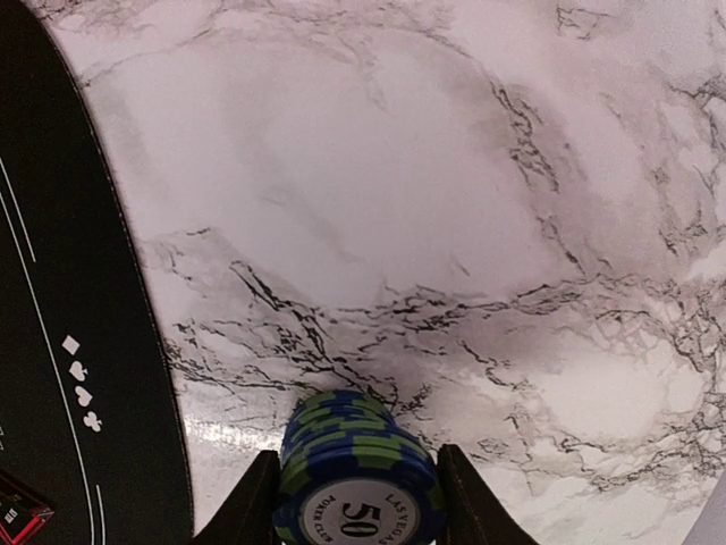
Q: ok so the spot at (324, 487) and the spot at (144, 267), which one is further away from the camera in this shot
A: The spot at (144, 267), it's more distant.
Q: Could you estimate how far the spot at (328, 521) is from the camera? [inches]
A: Approximately 2.8 inches.
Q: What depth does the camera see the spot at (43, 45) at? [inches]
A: The spot at (43, 45) sits about 4.0 inches away.
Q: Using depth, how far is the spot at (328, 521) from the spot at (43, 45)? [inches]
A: Around 7.3 inches.
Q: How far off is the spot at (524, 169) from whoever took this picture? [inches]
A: I'd estimate 4.7 inches.
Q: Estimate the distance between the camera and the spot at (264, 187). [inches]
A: 4.7 inches.
